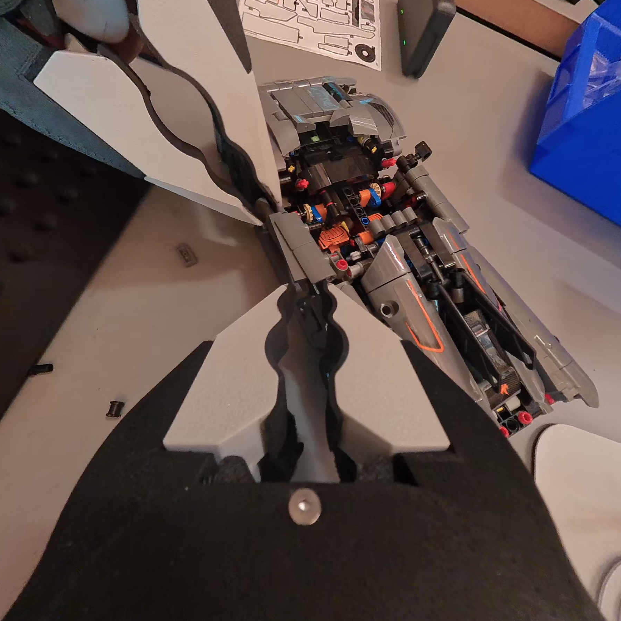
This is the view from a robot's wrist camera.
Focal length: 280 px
Input: quick q: the grey side panel at (299, 246) farther from cam than the sticker sheet at (314, 18)? Yes or no?
Output: No.
Input: quick q: the car at (371, 232) farther from cam than the blue bin at (596, 141)? Yes or no?
Output: No.
Input: quick q: the grey plate at (187, 255) farther from cam than the point at (159, 175)? Yes or no?
Output: Yes.
